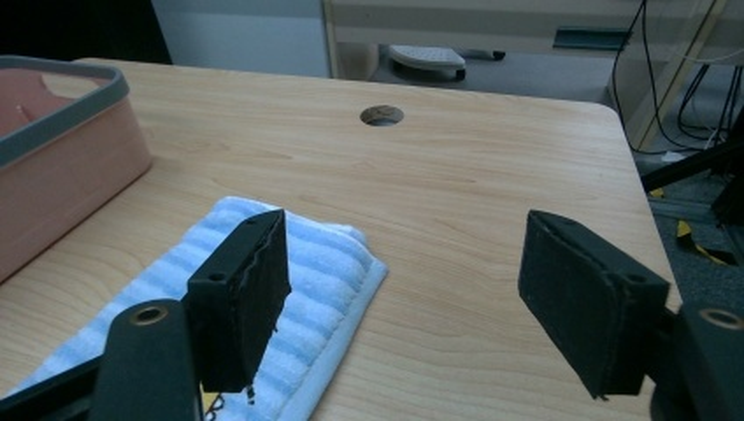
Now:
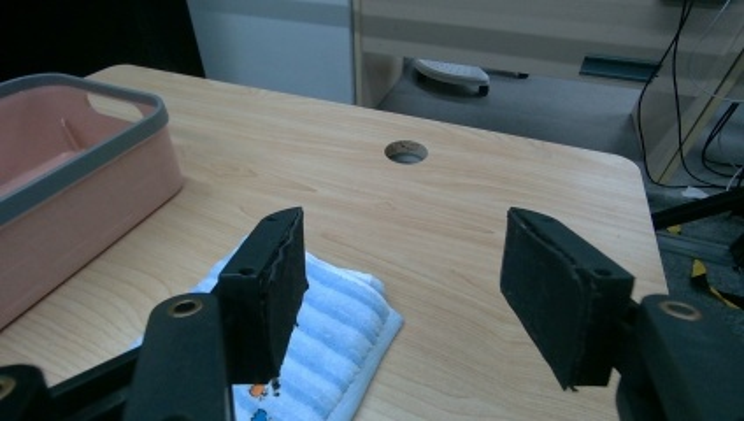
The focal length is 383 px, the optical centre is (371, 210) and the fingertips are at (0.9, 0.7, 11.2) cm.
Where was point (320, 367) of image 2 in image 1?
[301, 317]
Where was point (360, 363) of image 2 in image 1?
[344, 310]
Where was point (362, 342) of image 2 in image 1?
[344, 290]
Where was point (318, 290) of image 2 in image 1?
[296, 245]
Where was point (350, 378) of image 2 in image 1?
[333, 324]
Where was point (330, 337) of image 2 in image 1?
[311, 288]
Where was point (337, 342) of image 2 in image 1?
[318, 291]
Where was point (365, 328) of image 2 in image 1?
[347, 276]
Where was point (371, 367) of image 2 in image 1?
[356, 314]
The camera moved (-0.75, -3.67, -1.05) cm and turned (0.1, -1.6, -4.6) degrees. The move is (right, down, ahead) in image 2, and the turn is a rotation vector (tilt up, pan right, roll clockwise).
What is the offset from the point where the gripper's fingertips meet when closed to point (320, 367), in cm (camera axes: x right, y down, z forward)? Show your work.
Same point in image 1: (301, 317)
Lens distortion: small
Without the rotation = (301, 317) rotated by (-0.1, 1.6, 4.6) degrees = (304, 312)
Disparity in y = 312 − 367 = -55 px
Pixels from centre = 312 − 210 = 102 px
Depth = (focal length × move down − pixels from centre × move ahead) ÷ disparity = (383 × (-3.67) − 102 × (-1.05)) ÷ (-55) = (-1405.61 − (-107.1)) ÷ (-55) = -1298.51 ÷ (-55) = 23.6 cm
Right of the camera = (x − centre x) × depth ÷ focal length = (320 − 371) × 23.6 ÷ 383 = -3.1 cm
Down from the camera = (y − centre y) × depth ÷ focal length = (367 − 210) × 23.6 ÷ 383 = 9.7 cm
Offset = (right, down, depth) − fingertips = (-3.1, 9.7, 23.6) − (0.9, 0.7, 11.2) = (-4.0, 9.0, 12.4) cm
Between the fingers? no
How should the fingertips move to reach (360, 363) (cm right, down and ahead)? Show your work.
Same point in image 1: (344, 310)
Lens distortion: small
Without the rotation = (344, 310) rotated by (-0.1, 1.6, 4.6) degrees = (347, 308)
Disparity in y = 308 − 363 = -55 px
Pixels from centre = 308 − 210 = 98 px
Depth = (focal length × move down − pixels from centre × move ahead) ÷ disparity = (383 × (-3.67) − 98 × (-1.05)) ÷ (-55) = (-1405.61 − (-102.9)) ÷ (-55) = -1302.71 ÷ (-55) = 23.7 cm
Right of the camera = (x − centre x) × depth ÷ focal length = (360 − 371) × 23.7 ÷ 383 = -0.7 cm
Down from the camera = (y − centre y) × depth ÷ focal length = (363 − 210) × 23.7 ÷ 383 = 9.5 cm
Offset = (right, down, depth) − fingertips = (-0.7, 9.5, 23.7) − (0.9, 0.7, 11.2) = (-1.6, 8.8, 12.5) cm
Between the fingers? no
